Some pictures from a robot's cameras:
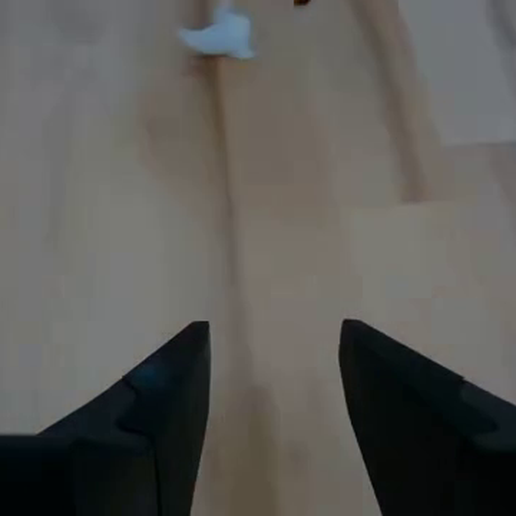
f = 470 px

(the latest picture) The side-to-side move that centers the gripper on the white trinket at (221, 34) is 15 mm to the left.
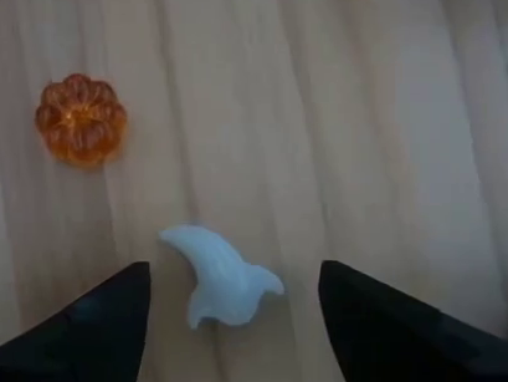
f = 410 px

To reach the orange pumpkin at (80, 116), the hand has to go left.
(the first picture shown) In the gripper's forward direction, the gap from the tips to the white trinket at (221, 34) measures 133 mm.
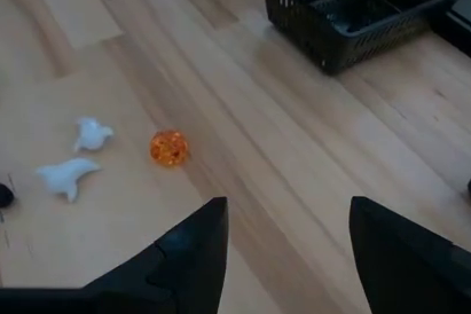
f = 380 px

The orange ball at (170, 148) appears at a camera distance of 240 mm.
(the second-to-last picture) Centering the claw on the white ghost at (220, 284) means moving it 4 mm to the left and 3 mm down.
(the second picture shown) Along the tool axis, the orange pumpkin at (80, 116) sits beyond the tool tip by 11 mm.
